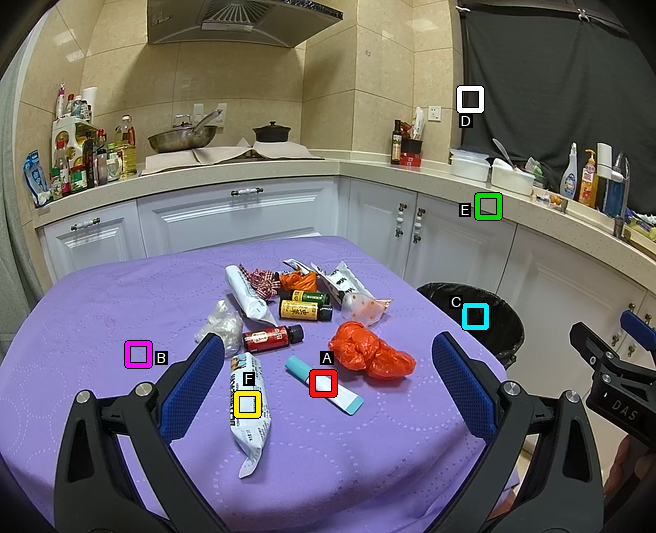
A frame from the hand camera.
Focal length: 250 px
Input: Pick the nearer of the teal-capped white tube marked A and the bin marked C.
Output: the teal-capped white tube
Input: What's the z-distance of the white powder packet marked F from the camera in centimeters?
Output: 18.4 cm
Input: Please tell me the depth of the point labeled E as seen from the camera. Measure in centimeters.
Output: 54.6 cm
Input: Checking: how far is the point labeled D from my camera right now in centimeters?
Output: 98.1 cm
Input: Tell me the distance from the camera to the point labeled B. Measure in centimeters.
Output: 23.2 cm
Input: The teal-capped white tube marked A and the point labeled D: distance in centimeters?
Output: 146.6 cm
